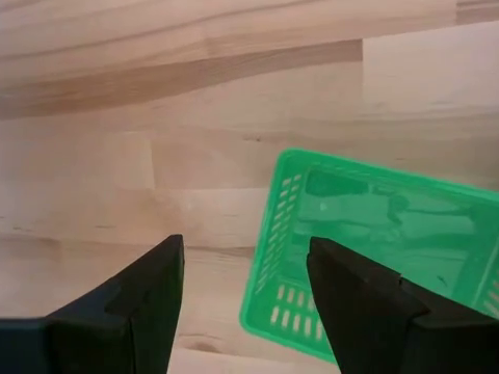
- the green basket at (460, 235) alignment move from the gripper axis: right by 144 millimeters; down by 46 millimeters
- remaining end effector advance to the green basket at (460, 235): 93 millimeters
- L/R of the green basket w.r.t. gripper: right
